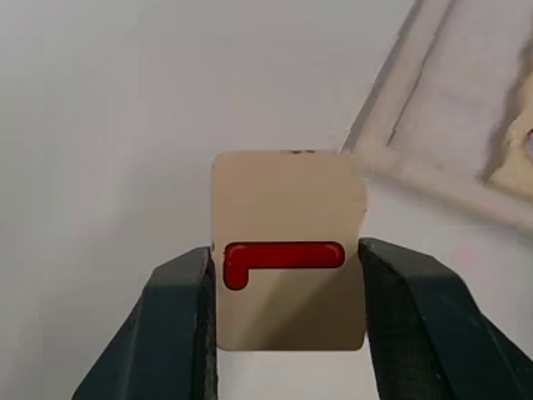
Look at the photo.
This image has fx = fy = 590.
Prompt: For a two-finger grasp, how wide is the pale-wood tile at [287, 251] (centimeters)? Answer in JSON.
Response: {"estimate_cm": 2.4}

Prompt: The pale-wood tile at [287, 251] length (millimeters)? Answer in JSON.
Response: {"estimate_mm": 34}

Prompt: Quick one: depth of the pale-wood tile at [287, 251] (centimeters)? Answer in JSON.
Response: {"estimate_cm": 9.9}

